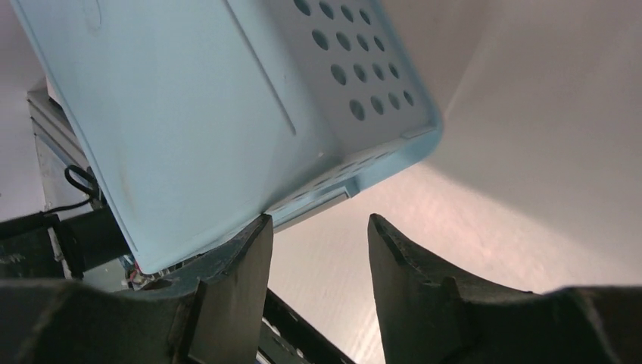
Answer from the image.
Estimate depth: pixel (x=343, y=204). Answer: It's roughly 21.2 centimetres from the lens.
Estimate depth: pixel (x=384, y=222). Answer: It's roughly 12.9 centimetres from the lens.
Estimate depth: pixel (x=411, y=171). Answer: It's roughly 17.9 centimetres from the lens.
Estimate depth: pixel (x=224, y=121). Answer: It's roughly 12.9 centimetres from the lens.
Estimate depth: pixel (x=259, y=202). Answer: It's roughly 13.3 centimetres from the lens.
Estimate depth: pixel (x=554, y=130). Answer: It's roughly 13.7 centimetres from the lens.
